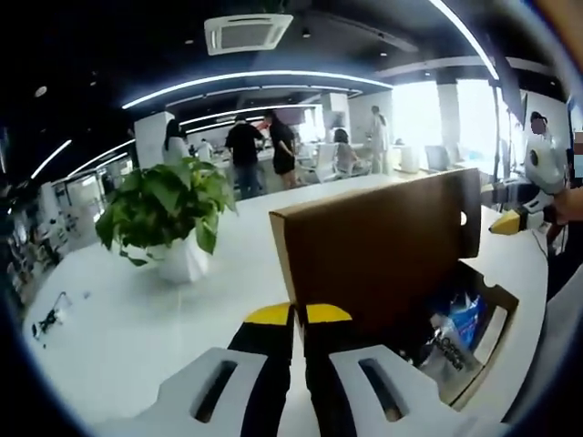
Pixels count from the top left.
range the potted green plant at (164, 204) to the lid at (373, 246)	0.302 m.
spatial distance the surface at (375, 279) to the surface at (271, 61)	4.463 m.
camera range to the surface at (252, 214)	0.785 m.
